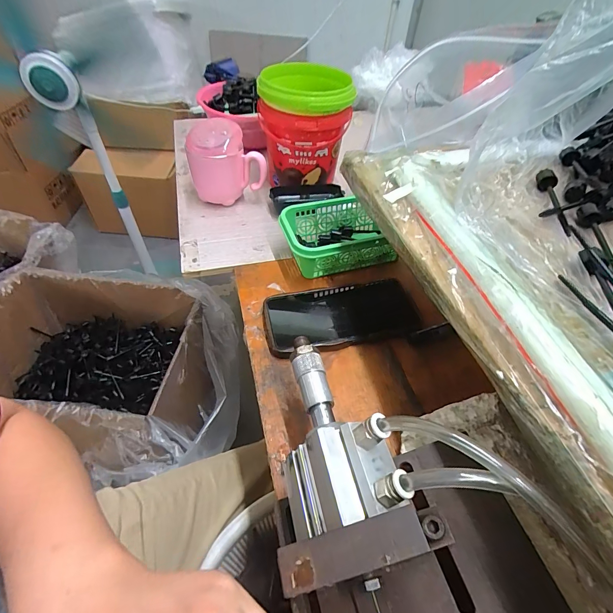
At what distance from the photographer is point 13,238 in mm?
979

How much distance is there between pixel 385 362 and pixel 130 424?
46.0 cm

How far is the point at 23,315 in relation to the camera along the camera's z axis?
0.770 metres

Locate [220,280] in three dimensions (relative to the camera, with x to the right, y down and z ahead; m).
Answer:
(-0.356, -0.108, 1.388)

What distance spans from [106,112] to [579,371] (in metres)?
1.160

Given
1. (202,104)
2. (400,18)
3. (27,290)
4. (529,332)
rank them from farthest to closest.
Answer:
(400,18)
(27,290)
(202,104)
(529,332)

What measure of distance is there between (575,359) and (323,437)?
0.137 m

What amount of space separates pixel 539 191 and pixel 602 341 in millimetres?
172

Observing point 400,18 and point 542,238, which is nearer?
point 542,238

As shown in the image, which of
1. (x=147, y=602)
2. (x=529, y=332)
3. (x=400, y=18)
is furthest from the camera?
(x=400, y=18)

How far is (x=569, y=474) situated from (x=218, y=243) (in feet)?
1.393

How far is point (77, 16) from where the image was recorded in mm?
1255

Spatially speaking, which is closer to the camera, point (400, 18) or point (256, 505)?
point (256, 505)

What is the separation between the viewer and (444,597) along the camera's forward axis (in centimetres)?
19.1

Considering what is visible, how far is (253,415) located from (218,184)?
1.598 feet

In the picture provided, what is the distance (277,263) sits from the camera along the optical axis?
1.437ft

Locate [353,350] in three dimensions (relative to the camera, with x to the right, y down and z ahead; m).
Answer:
(0.049, 0.046, 0.351)

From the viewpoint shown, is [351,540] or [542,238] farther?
[542,238]

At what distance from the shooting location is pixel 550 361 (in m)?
0.169

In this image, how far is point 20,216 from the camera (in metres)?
0.924

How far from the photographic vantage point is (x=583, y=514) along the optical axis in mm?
146

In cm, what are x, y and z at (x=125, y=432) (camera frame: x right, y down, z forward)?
(-31.1, 21.7, 57.8)

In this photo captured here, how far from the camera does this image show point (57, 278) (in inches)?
30.63
